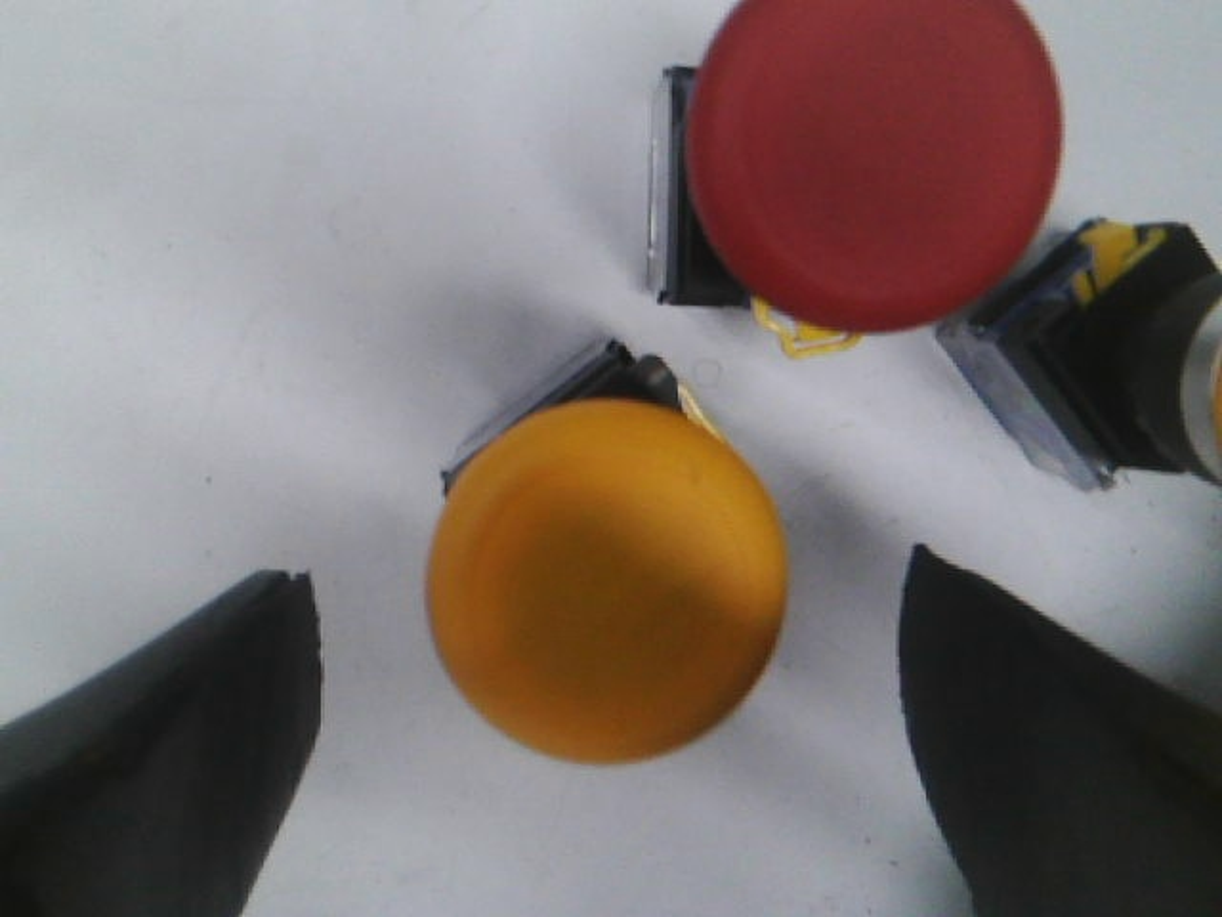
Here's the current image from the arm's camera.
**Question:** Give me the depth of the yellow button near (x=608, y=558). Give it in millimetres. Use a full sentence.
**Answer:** The distance from the camera to the yellow button near (x=608, y=558) is 96 millimetres.

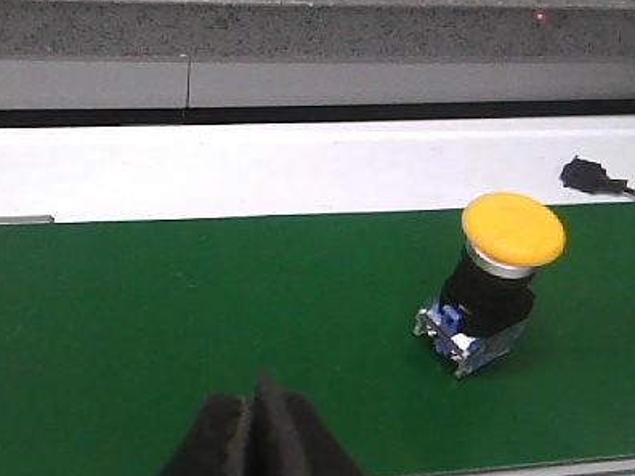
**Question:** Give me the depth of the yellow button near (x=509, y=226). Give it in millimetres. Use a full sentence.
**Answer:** The distance from the camera to the yellow button near (x=509, y=226) is 301 millimetres.

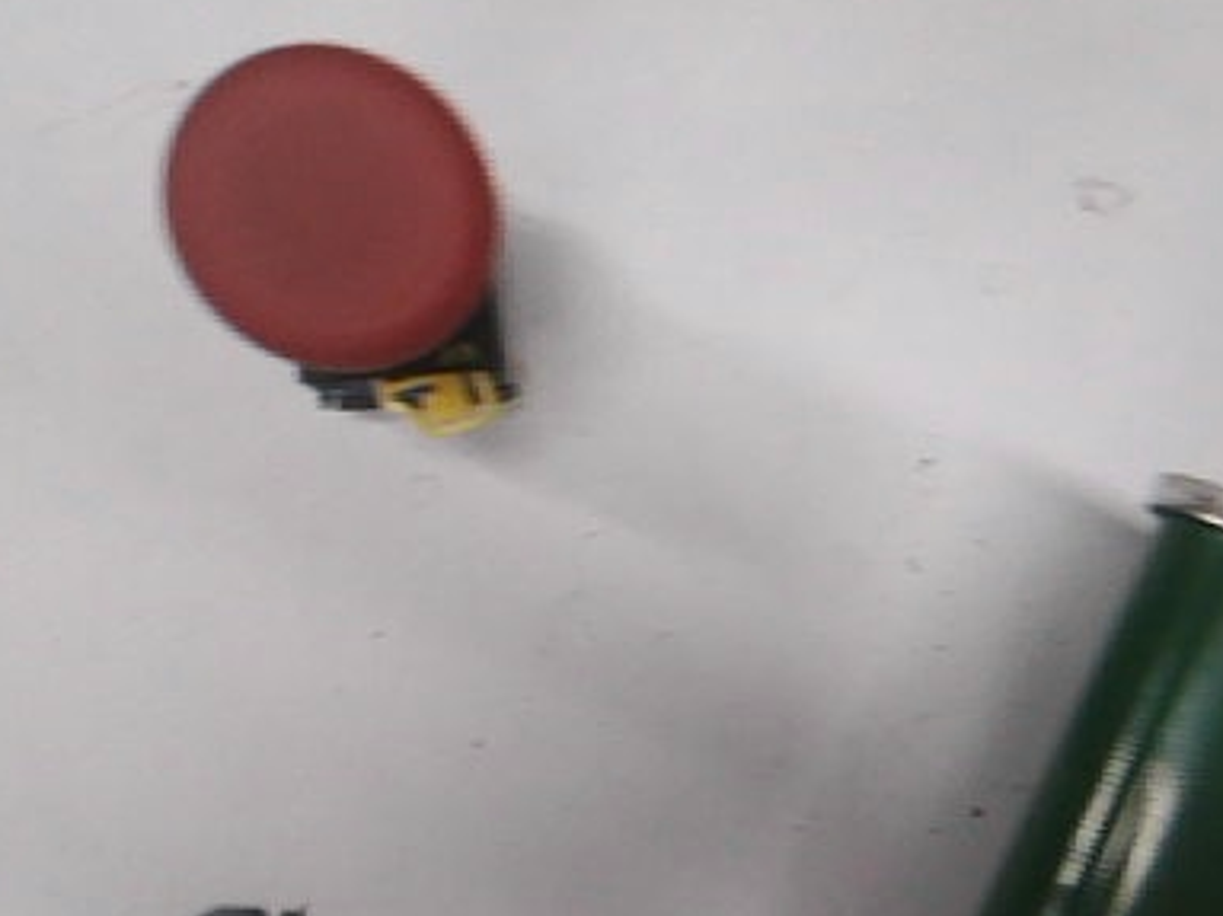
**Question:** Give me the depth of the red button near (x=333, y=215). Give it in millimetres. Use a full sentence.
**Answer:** The distance from the camera to the red button near (x=333, y=215) is 185 millimetres.

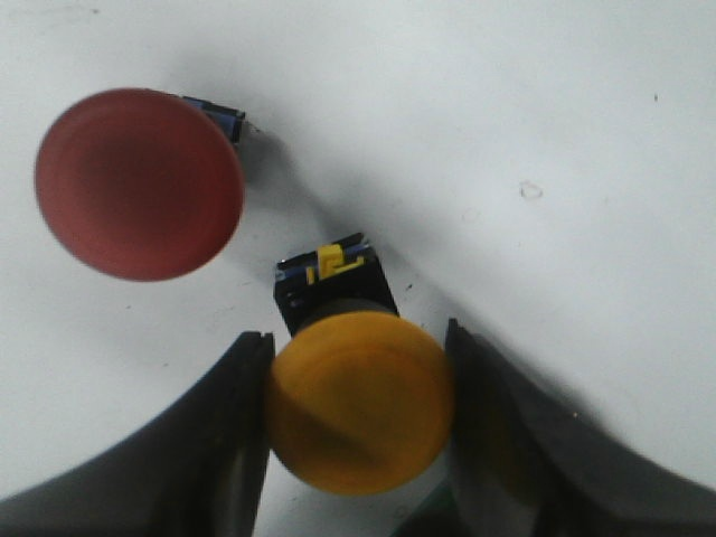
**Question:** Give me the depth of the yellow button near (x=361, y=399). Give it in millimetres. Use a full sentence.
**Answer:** The distance from the camera to the yellow button near (x=361, y=399) is 104 millimetres.

